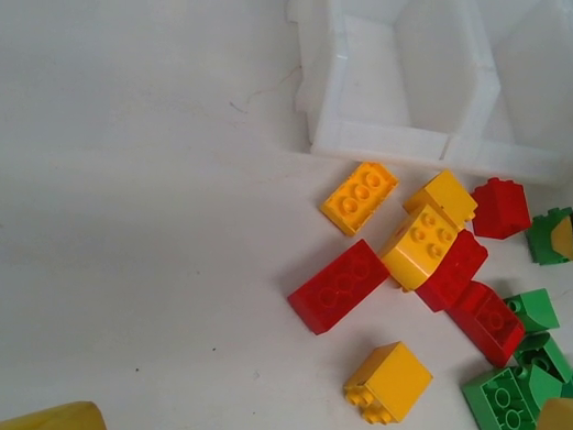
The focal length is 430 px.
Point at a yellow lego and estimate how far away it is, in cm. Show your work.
Pixel: (392, 378)
Endpoints: (361, 415), (414, 355)
Apparent size = √((414 − 361)² + (415 − 355)²) = 80 px
Real size ≈ 5.2 cm
Distance = focal length × real size ÷ apparent size = 430 × 5.2 ÷ 80 = 27.9 cm
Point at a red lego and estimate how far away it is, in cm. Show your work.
Pixel: (350, 278)
Endpoints: (302, 318), (378, 258)
Apparent size = √((378 − 302)² + (318 − 258)²) = 97 px
Real size ≈ 6.5 cm
Distance = focal length × real size ÷ apparent size = 430 × 6.5 ÷ 97 = 28.8 cm
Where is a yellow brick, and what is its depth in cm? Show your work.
Pixel: (418, 246)
Endpoints: (393, 276), (442, 218)
Apparent size = √((442 − 393)² + (276 − 218)²) = 76 px
Real size ≈ 5.5 cm
Distance = focal length × real size ÷ apparent size = 430 × 5.5 ÷ 76 = 31.1 cm
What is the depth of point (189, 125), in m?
0.297
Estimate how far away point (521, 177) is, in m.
0.367
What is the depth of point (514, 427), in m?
0.296
